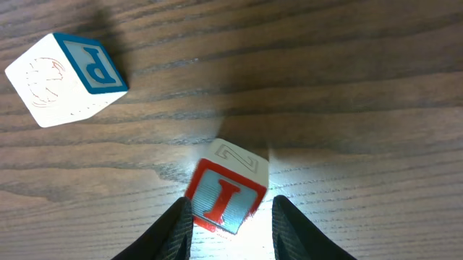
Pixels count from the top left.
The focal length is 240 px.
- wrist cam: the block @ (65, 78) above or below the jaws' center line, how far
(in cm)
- Up by 5.1 centimetres.
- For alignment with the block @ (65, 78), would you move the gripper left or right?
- Left.
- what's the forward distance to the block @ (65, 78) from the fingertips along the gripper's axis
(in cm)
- 2.2 centimetres.
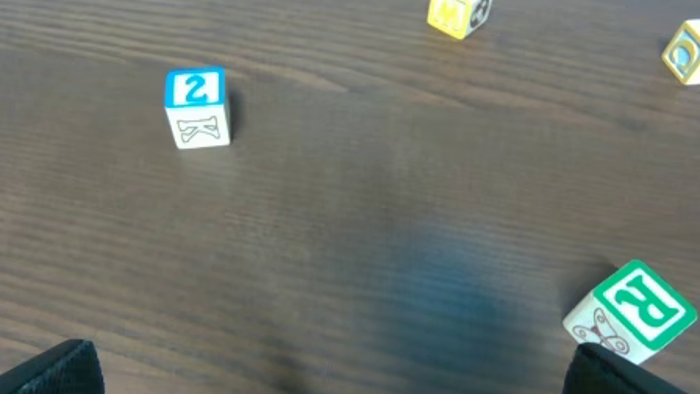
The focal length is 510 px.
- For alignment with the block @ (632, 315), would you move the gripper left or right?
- Right.
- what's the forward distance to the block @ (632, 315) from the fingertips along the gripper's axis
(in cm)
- 8.0 centimetres.
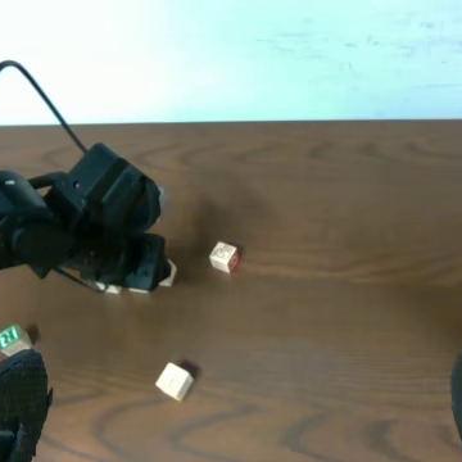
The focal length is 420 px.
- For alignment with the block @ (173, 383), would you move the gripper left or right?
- Left.
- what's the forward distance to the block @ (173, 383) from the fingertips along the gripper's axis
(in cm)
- 30.7 centimetres.
